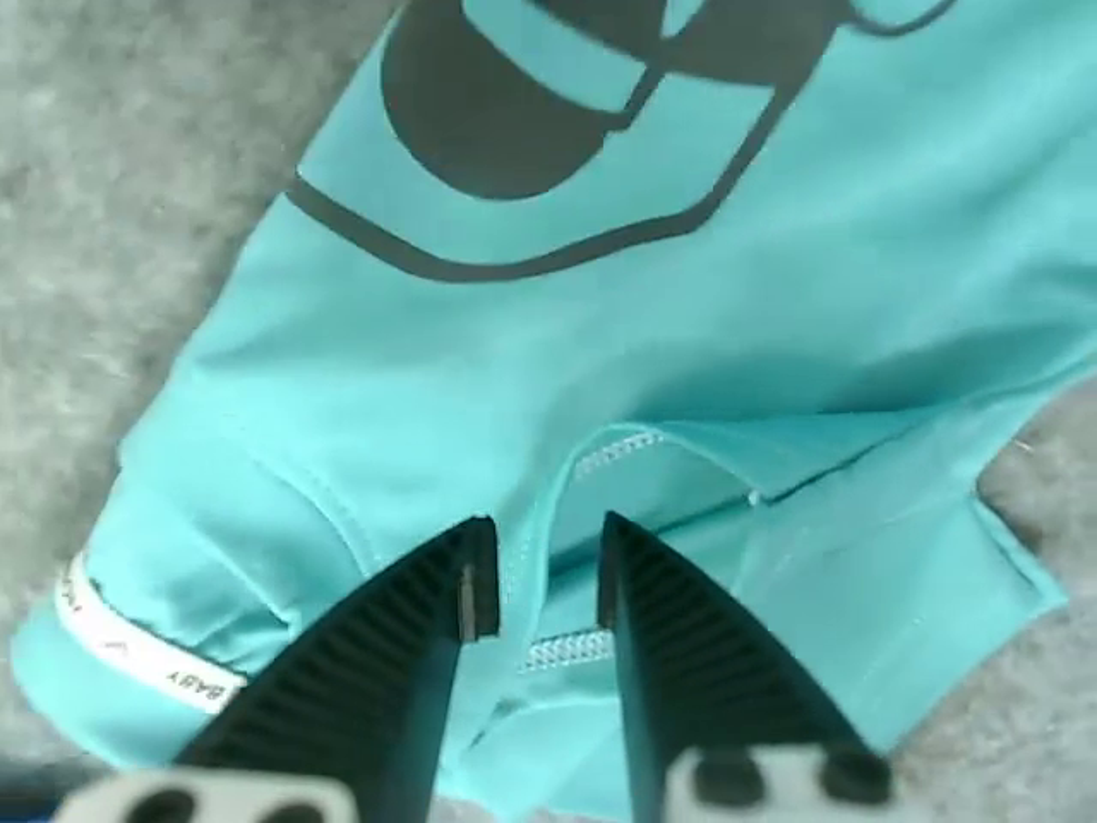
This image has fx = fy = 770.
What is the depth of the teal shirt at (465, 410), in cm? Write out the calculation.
Actual span ≈ 17.3 cm
Endpoints: (148, 410), (1037, 410)
Apparent span = 1037 - 148 = 889 px
Distance = focal length × actual span / apparent span = 770 × 17.3 / 889 = 15.0 cm
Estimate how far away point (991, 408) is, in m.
0.161
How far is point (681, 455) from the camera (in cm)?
15.9
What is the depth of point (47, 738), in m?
0.194
